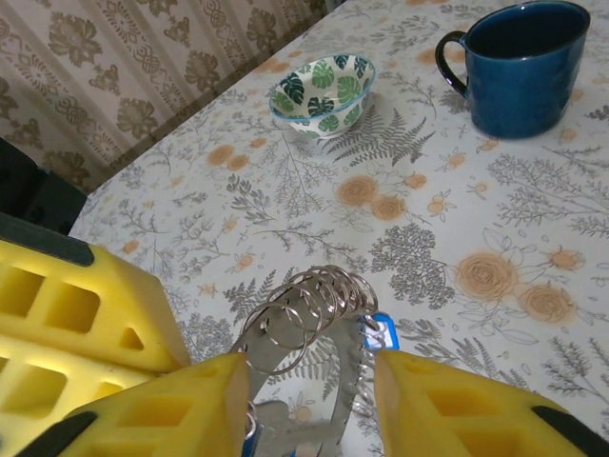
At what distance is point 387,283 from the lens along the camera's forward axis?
298 millimetres

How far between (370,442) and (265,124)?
402 mm

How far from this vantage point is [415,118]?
411mm

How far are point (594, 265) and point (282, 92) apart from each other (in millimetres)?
353

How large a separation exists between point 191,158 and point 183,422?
0.494 metres

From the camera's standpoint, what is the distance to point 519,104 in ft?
1.022

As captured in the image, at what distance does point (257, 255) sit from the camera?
363 millimetres

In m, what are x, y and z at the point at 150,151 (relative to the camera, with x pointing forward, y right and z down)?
(0.570, -0.241, -0.118)

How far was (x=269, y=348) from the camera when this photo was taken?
118mm

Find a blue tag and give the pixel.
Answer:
[381,333]

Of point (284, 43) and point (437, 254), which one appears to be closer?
point (437, 254)

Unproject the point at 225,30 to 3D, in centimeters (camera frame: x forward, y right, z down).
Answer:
(64.9, -14.5, -34.7)

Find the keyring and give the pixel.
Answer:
(304,308)

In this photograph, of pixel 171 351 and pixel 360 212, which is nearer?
pixel 171 351

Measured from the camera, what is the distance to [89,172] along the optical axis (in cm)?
61.4

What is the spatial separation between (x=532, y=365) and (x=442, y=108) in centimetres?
28.0

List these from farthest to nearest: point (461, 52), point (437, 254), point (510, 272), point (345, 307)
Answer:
point (461, 52)
point (437, 254)
point (510, 272)
point (345, 307)

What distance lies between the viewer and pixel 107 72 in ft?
1.856

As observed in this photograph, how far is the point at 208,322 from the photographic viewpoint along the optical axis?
0.333 meters
